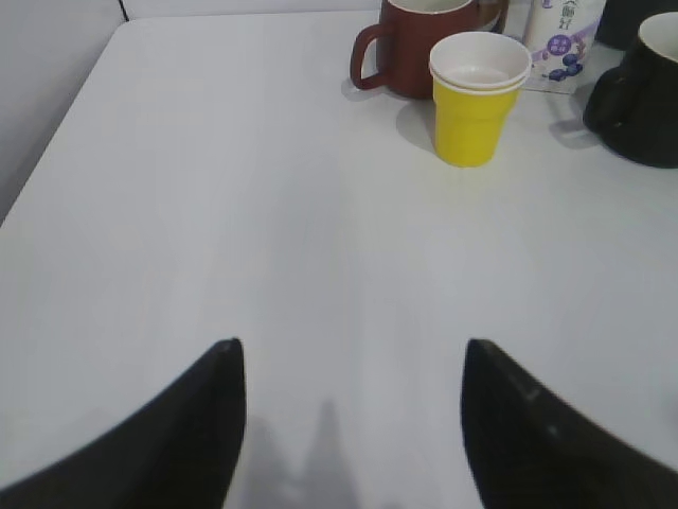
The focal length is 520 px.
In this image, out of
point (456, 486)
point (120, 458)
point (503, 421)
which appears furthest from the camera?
point (456, 486)

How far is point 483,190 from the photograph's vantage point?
1.315 feet

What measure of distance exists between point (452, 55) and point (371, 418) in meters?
0.272

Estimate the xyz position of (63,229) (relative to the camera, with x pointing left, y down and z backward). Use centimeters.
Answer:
(20.7, -0.6, -39.3)

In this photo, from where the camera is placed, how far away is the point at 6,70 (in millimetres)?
448

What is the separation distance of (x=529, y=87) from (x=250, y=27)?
12.21 inches

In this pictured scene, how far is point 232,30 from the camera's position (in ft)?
1.921

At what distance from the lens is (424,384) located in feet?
0.980

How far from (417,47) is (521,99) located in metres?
0.112

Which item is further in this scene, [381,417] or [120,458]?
[381,417]

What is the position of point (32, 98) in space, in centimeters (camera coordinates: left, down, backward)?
(28.1, -12.7, -48.2)

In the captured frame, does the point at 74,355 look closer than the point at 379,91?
Yes

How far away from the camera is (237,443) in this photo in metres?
0.110

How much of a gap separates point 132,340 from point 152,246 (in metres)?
0.078

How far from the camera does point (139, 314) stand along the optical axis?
1.112 ft

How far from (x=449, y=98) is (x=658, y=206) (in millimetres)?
171

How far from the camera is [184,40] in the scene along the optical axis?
574mm

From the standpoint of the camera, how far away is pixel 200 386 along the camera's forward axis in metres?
0.092

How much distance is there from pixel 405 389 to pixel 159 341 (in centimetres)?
15.3

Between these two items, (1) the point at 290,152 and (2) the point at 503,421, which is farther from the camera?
(1) the point at 290,152

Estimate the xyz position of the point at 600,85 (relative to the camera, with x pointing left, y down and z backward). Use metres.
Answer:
(-0.191, -0.111, -0.386)

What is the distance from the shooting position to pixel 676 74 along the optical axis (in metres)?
0.360

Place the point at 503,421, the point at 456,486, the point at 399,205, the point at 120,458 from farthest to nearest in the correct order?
1. the point at 399,205
2. the point at 456,486
3. the point at 503,421
4. the point at 120,458
